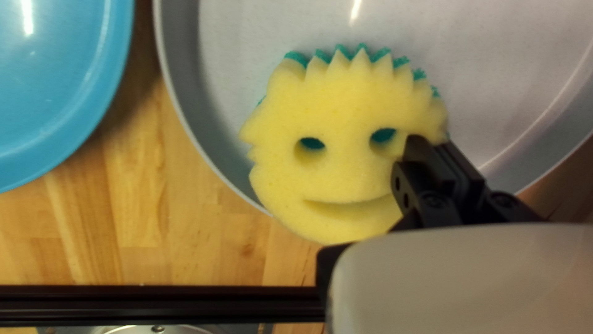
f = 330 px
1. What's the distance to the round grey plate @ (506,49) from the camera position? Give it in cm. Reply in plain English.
The z-distance from the camera to the round grey plate @ (506,49) is 18.5 centimeters.
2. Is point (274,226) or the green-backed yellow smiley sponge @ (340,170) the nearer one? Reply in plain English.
Looking at point (274,226) and the green-backed yellow smiley sponge @ (340,170), what sits nearer the lens is the green-backed yellow smiley sponge @ (340,170).
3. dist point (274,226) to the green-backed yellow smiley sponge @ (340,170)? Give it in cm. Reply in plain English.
Point (274,226) and the green-backed yellow smiley sponge @ (340,170) are 9.9 centimeters apart.
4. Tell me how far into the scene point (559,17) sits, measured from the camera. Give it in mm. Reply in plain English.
The depth of point (559,17) is 179 millimeters.
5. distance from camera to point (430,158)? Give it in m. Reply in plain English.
Point (430,158) is at a depth of 0.129 meters.
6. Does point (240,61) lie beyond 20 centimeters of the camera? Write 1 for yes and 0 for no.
0
